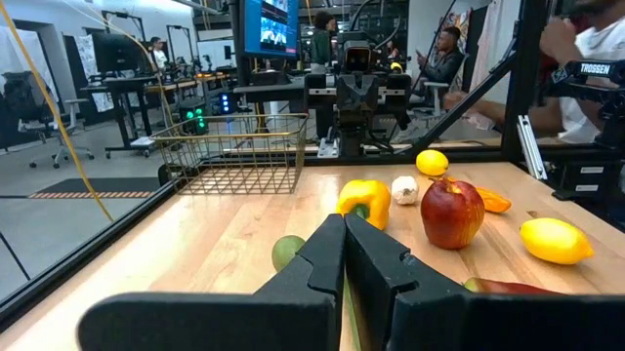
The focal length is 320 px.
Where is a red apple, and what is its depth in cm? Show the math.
Position in the image: (452, 203)
Opposite edges: (452, 181), (452, 249)
Size in pixels = 249 - 181 = 68 px
True size ≈ 8.4 cm
Distance = focal length × true size / size in pixels = 320 × 8.4 / 68 = 39.5 cm
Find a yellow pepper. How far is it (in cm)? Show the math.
Position in the image: (365, 194)
Opposite edges: (342, 190), (387, 208)
Size in pixels = √((387 - 342)² + (208 - 190)²) = 48 px
True size ≈ 6.7 cm
Distance = focal length × true size / size in pixels = 320 × 6.7 / 48 = 44.7 cm
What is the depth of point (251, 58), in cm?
135.6
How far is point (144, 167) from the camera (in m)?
3.820
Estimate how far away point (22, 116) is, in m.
4.087
